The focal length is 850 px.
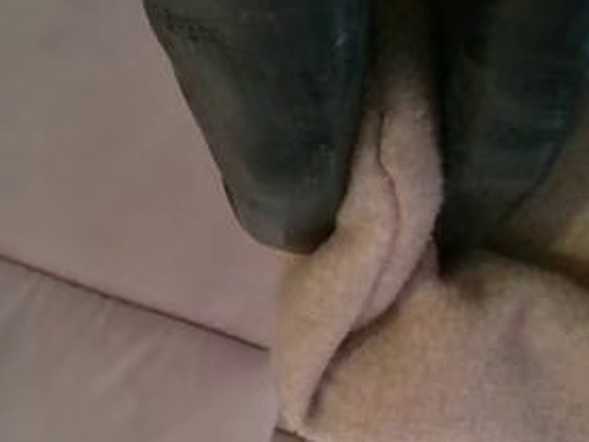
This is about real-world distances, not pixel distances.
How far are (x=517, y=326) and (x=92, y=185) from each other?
0.504 m

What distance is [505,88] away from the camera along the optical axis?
66 millimetres

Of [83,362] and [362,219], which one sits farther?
[83,362]

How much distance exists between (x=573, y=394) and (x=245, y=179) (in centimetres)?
4.5

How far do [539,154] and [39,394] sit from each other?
0.542 meters

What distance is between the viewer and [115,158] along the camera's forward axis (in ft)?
1.859

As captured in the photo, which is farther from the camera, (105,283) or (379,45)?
(105,283)

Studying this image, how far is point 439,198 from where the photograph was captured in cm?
7.7

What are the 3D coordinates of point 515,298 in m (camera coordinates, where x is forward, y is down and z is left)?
(0.089, 0.008, -0.023)

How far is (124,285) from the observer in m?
0.578

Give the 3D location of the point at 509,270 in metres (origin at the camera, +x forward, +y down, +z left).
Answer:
(0.090, 0.005, -0.023)

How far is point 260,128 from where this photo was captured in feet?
0.220

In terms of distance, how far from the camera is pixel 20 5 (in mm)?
546

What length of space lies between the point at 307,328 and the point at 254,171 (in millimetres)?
18

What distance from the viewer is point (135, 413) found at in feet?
1.884

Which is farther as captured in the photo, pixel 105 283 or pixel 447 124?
pixel 105 283

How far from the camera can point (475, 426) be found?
0.090 metres

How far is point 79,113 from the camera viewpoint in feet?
1.836

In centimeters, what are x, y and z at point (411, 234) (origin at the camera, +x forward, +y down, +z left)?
(7.7, 0.1, -1.1)
